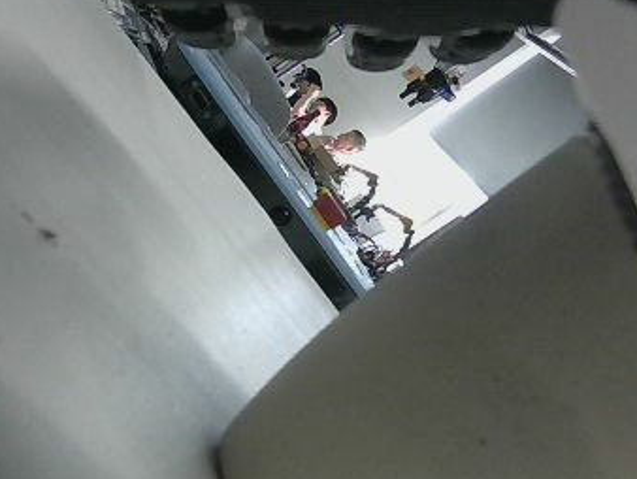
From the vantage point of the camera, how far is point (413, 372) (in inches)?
6.84

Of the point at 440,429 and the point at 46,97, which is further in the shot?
the point at 46,97

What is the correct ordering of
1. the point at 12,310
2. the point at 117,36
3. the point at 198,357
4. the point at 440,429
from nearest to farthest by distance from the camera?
the point at 12,310 < the point at 440,429 < the point at 198,357 < the point at 117,36

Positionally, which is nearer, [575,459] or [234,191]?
[575,459]

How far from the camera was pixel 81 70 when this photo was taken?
12.29 inches

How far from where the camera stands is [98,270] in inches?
7.84

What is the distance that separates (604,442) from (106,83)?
24.6 centimetres

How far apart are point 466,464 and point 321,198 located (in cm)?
54.0

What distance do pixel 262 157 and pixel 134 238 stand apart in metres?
0.422

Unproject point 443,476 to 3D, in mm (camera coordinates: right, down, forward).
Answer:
(24, 46, 169)

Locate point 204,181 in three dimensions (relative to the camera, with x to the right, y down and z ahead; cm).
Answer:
(-5.5, -2.8, 41.9)

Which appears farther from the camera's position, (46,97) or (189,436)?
(46,97)

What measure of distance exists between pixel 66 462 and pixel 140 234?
126 millimetres

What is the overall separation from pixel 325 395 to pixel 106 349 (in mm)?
46

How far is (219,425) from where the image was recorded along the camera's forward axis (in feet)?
0.700

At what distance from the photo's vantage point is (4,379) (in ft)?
0.428

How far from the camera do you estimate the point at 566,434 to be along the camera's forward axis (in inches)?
6.41

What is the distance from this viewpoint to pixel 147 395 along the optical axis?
181mm

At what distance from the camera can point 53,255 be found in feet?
0.586

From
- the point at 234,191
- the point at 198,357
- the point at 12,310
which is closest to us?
the point at 12,310

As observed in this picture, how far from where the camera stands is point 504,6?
0.088 metres

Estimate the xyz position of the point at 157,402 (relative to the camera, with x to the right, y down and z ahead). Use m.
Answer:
(-0.034, 0.034, 0.183)
